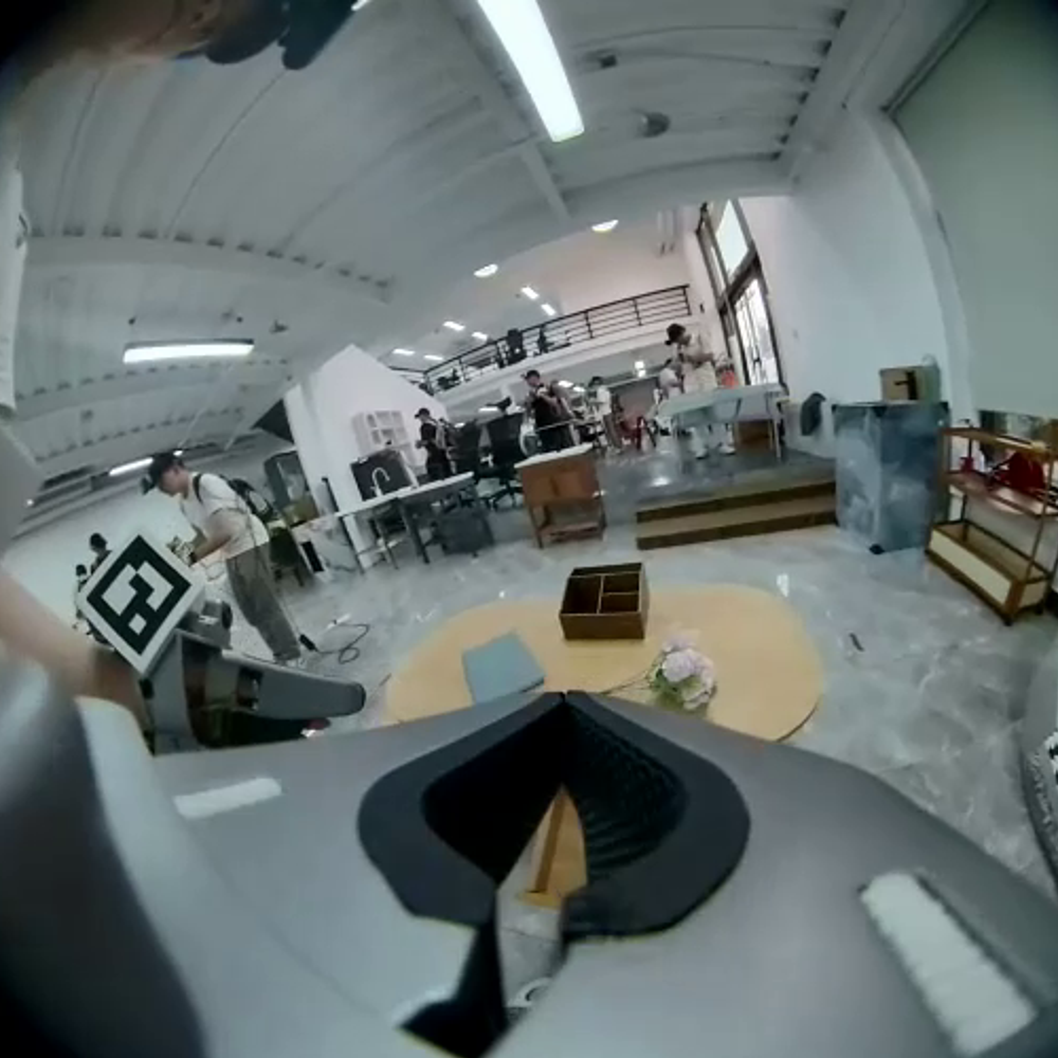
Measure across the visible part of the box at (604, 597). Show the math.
True size ≈ 17.2 cm
Endpoints: (604, 566), (604, 637)
Apparent size = 637 - 566 = 71 px
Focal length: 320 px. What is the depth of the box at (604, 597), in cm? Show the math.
Depth = focal length · true size / apparent size = 320 · 17.2 / 71 = 77.5 cm
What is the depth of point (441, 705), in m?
0.610
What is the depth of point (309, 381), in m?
3.262
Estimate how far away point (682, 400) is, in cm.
288.3
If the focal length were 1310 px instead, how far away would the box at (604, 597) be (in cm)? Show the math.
Depth = focal length · true size / apparent size = 1310 · 17.2 / 71 = 317.4 cm
